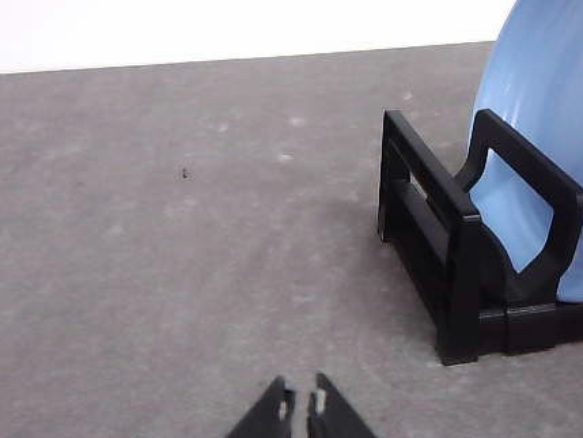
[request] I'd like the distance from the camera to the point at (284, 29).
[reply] 70 centimeters
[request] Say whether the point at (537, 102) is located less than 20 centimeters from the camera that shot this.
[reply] No
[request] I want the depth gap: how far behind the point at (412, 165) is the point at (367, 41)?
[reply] 41 centimeters
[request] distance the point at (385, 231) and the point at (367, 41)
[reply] 40 centimeters
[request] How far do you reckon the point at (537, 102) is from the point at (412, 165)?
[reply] 11 centimeters
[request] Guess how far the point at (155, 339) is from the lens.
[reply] 31 centimeters
